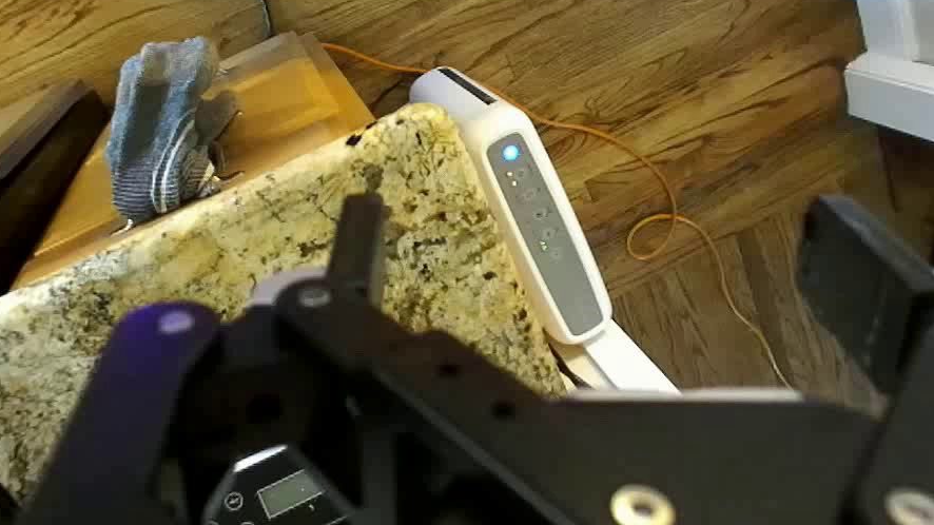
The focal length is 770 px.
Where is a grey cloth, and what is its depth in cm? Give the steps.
Location: (162, 120)
Edges: (107, 139), (225, 123)
Size in pixels = √((225 - 107)² + (139 - 123)²) = 119 px
Real size ≈ 11.0 cm
Depth = focal length × real size / size in pixels = 770 × 11.0 / 119 = 71.2 cm
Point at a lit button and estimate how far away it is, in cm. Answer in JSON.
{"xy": [511, 154], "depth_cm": 114.4}
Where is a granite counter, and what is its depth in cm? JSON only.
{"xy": [448, 226], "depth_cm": 63.1}
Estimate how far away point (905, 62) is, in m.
1.752
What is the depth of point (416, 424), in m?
0.086
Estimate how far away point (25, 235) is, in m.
0.860
